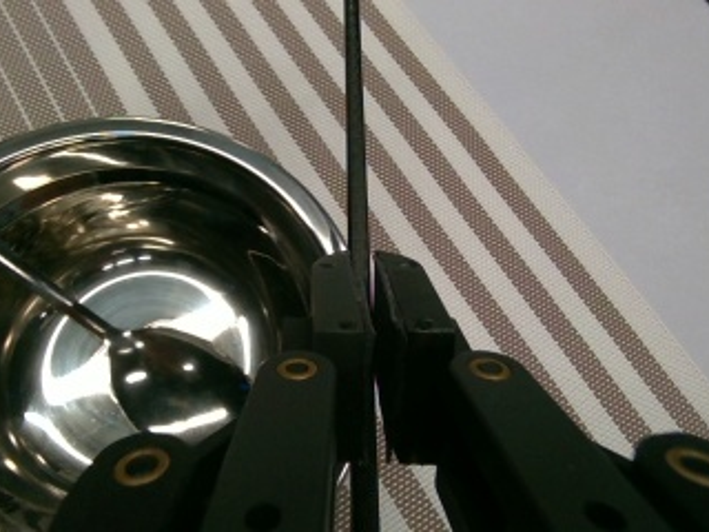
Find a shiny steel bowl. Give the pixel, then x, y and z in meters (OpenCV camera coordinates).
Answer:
(185,138), at (-0.052, -0.039, 0.144)

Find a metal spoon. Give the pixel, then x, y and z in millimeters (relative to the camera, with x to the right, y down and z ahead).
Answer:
(173,384), at (-56, 37, 146)

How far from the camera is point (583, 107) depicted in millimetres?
250

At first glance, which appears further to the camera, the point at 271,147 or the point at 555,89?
the point at 555,89

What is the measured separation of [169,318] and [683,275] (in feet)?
0.73

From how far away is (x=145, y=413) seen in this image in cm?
14.4

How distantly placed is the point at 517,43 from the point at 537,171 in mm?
78

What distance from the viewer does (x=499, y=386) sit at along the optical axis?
0.225ft

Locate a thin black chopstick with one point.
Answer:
(353, 109)

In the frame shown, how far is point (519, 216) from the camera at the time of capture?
0.719ft

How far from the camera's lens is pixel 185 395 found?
0.15 metres

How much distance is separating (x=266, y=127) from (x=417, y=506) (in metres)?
0.16

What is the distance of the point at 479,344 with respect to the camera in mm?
194

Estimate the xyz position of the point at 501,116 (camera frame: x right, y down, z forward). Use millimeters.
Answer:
(71, -73, 238)

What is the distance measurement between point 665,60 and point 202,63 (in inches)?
9.72

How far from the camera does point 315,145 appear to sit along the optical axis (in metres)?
0.21

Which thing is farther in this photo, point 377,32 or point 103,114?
point 377,32

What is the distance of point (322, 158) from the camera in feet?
0.69

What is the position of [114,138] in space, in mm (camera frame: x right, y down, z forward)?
(-73, -39, 141)

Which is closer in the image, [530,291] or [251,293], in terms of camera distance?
[251,293]
